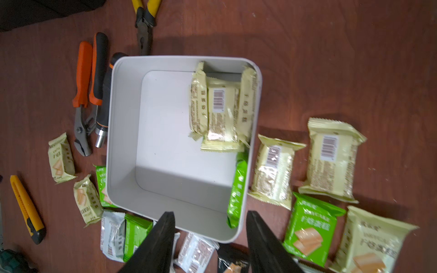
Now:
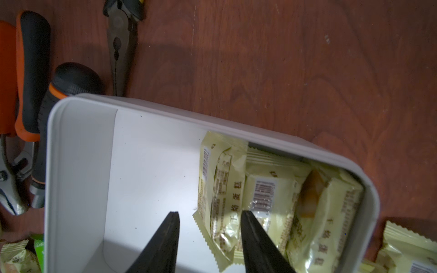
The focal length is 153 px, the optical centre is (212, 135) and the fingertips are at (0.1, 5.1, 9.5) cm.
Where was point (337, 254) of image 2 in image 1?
[252, 112]
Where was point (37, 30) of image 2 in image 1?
[103, 41]
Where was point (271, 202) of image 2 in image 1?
[224, 102]
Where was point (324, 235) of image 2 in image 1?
[245, 103]
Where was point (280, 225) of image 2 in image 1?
[231, 116]
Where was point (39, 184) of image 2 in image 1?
[101, 127]
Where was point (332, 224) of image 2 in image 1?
[248, 97]
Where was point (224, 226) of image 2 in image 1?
[198, 119]
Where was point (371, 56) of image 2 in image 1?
[279, 19]
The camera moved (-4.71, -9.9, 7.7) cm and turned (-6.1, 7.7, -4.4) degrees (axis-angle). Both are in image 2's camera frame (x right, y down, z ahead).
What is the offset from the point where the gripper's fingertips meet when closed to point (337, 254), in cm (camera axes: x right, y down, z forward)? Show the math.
In image 1: (252, 112)
Lens distortion: small, but non-square pixels can throw off triangulation
Depth ≈ 8.6 cm
Right of the camera ≈ 7.0 cm
Down from the camera ≈ 6.2 cm
From the fingertips = (right, down, depth) - fingertips = (7.0, 6.2, 8.6) - (0.1, 5.1, 9.5) = (6.9, 1.1, -0.9) cm
If I closed now, would that point be between the fingertips? no
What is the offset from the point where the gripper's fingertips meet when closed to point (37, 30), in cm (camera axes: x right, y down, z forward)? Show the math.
In image 1: (103, 41)
Lens distortion: small, but non-square pixels can throw off triangulation
Depth ≈ 13.4 cm
Right of the camera ≈ -15.4 cm
Down from the camera ≈ -8.6 cm
From the fingertips = (right, down, depth) - fingertips = (-15.4, -8.6, 13.4) - (0.1, 5.1, 9.5) = (-15.5, -13.7, 3.9) cm
If I closed now, would that point be between the fingertips? no
